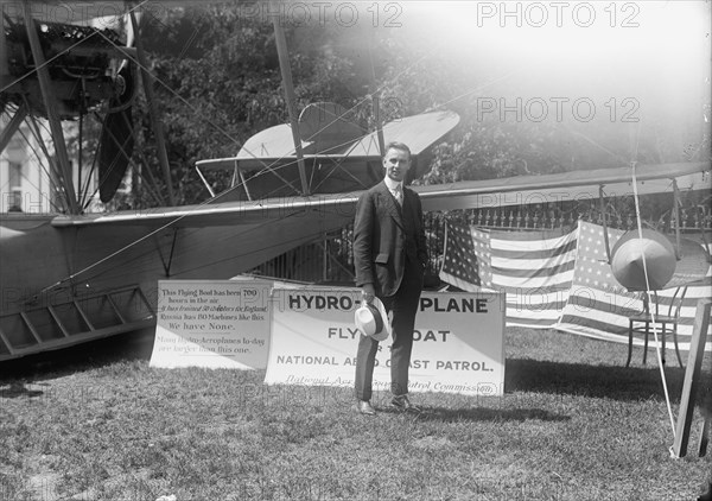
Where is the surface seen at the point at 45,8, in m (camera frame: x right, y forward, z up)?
(-3.70, 9.48, 2.88)

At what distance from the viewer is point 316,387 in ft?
22.1

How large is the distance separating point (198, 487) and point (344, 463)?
0.87m

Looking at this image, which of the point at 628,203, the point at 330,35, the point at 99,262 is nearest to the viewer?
the point at 99,262

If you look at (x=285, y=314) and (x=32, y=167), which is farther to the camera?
(x=32, y=167)

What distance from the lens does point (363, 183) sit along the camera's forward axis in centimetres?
947

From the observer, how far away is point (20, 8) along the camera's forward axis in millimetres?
9219

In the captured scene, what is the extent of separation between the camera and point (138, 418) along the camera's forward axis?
5926 millimetres

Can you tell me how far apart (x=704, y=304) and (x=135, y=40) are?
7.96m

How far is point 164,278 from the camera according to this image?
10070 millimetres

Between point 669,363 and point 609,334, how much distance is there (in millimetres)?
1461

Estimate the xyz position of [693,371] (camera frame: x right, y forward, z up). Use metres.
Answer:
(1.93, 4.55, -0.69)

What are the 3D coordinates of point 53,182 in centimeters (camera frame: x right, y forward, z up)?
(-367, 966, 83)

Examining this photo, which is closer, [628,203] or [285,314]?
[285,314]

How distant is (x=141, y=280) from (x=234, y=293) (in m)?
2.53

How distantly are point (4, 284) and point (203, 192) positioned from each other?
31.1 ft

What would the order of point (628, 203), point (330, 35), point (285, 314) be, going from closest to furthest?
point (285, 314) → point (628, 203) → point (330, 35)

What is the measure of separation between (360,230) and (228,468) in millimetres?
1898

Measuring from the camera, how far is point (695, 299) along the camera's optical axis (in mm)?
9656

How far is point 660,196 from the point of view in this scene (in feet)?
42.7

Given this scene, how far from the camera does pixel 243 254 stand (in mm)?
10719

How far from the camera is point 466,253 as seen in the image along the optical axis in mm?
12062

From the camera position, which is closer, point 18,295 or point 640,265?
point 640,265
